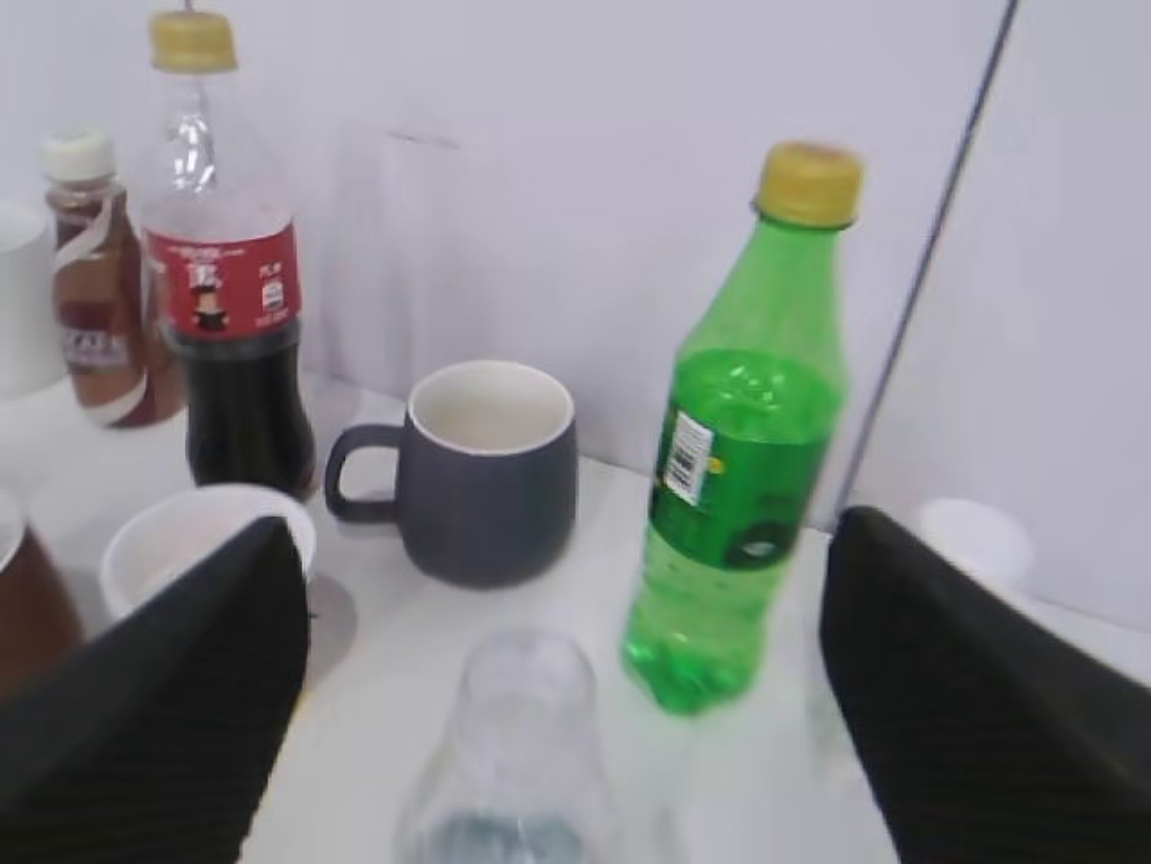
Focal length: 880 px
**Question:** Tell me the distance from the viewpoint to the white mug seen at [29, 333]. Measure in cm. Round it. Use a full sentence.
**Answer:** The white mug seen at [29, 333] lies at roughly 50 cm from the camera.

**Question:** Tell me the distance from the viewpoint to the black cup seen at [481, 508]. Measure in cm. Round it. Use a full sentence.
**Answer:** The black cup seen at [481, 508] lies at roughly 39 cm from the camera.

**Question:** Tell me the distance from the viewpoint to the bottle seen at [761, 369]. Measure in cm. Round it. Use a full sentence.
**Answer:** The bottle seen at [761, 369] lies at roughly 29 cm from the camera.

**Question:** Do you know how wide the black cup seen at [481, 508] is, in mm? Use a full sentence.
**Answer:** To fit around the black cup seen at [481, 508], the fingers should spread 119 mm.

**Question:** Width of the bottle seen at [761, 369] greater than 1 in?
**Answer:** yes

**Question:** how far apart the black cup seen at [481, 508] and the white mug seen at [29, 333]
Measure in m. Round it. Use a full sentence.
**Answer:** In the real scene, the black cup seen at [481, 508] and the white mug seen at [29, 333] are separated by 0.30 m, point to point.

